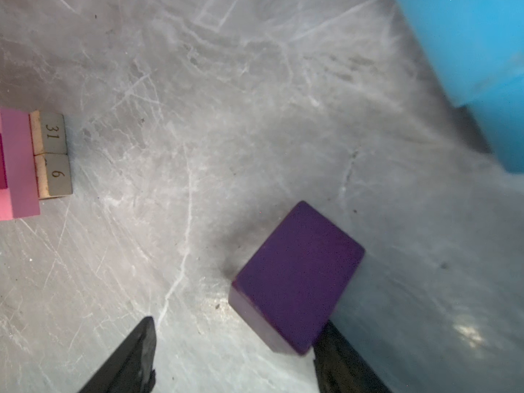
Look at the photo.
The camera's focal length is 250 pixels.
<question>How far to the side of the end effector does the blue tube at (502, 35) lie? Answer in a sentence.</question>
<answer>The side offset from the fingertips to the blue tube at (502, 35) works out to 57 millimetres right.</answer>
